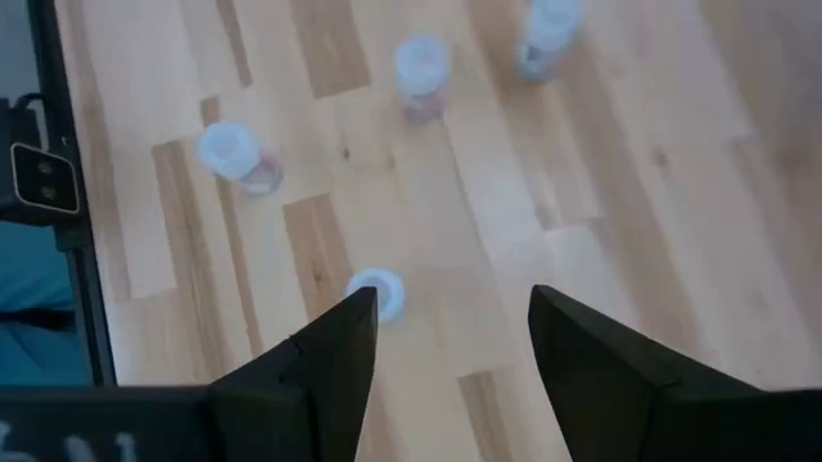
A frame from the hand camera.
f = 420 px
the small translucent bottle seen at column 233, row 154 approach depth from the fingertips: 16.1 cm
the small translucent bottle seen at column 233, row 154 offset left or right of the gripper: left 12.4 cm
